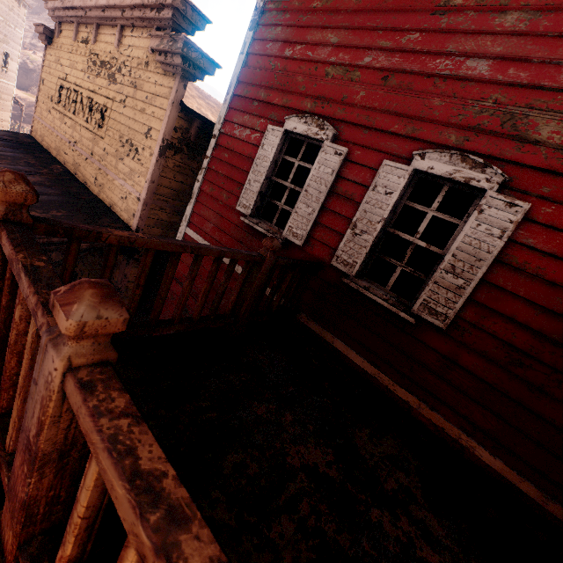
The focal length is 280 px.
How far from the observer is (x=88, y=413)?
25.0 inches

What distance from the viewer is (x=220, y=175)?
198 inches

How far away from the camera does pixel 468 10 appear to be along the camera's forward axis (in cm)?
289

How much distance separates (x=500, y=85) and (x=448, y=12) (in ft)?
3.49

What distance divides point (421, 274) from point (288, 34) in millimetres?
4036

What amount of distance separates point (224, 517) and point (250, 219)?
12.4 feet

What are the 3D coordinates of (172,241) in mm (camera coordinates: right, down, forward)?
(-758, -279, 1963)

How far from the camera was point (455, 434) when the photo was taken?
2.86 m

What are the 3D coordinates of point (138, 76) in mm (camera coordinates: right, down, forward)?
(-3335, -4771, 6566)

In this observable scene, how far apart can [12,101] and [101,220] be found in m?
30.1

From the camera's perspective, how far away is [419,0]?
10.4 ft

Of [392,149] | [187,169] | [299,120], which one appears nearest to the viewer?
[392,149]

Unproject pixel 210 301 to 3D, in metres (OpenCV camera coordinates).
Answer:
(-1.28, 0.36, 5.10)

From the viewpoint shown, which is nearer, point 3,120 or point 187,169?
point 187,169

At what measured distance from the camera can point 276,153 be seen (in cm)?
423

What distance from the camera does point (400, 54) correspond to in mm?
3270

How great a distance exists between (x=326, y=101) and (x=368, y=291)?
264cm

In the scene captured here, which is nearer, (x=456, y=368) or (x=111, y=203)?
(x=456, y=368)

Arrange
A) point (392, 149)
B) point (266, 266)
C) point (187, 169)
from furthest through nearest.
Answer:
point (187, 169) → point (392, 149) → point (266, 266)

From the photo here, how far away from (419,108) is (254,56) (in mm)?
3033

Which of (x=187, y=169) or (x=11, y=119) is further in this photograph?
(x=11, y=119)

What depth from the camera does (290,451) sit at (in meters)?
1.95

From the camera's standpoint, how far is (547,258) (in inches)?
98.3
